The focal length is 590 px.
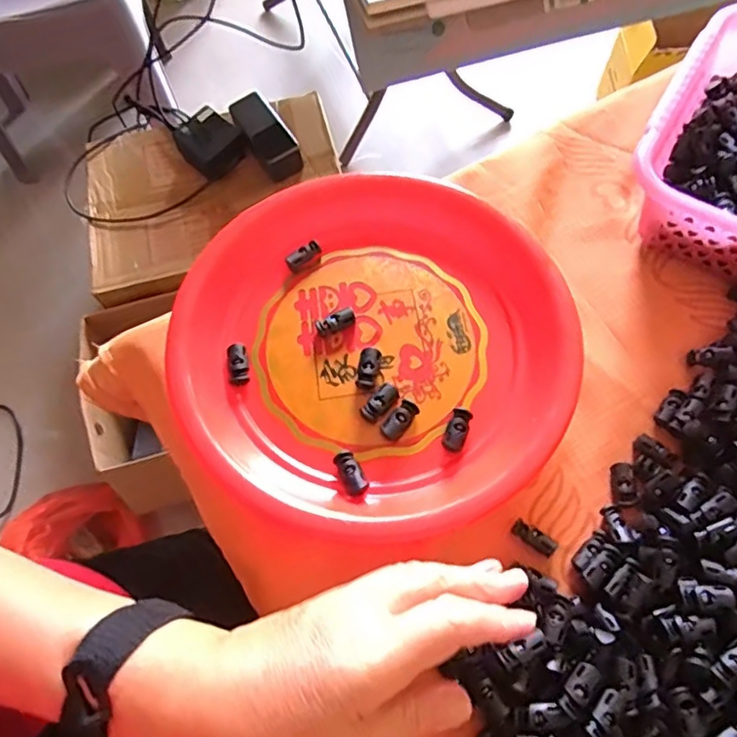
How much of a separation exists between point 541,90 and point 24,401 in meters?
1.06

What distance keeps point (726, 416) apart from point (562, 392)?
10.9 centimetres

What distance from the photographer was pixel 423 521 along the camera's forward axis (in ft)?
1.09

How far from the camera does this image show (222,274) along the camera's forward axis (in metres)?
0.41

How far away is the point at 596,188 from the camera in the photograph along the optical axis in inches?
18.40

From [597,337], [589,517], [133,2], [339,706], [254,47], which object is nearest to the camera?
[339,706]

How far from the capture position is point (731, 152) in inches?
16.57

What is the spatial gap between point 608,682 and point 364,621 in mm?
151

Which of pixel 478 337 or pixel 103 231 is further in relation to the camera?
pixel 103 231

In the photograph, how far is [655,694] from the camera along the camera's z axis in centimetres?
30.6

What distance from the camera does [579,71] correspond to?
3.597 ft

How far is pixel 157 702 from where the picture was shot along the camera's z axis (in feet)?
0.78

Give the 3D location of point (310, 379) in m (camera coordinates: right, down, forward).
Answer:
(-0.038, 0.008, 0.387)

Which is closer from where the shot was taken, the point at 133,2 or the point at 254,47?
the point at 133,2

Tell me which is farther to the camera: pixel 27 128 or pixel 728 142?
pixel 27 128

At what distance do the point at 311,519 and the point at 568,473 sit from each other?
0.554 ft

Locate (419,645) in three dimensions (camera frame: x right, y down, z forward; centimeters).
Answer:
(2.1, 11.6, 24.5)

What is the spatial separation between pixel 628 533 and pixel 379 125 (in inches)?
37.97

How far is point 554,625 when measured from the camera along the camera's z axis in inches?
12.75

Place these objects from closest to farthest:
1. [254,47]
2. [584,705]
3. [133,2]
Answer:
1. [584,705]
2. [133,2]
3. [254,47]

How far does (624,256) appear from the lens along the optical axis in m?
0.44

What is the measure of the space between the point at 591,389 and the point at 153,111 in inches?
34.32

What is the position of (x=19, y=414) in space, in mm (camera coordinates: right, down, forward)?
(-588, 78, 991)
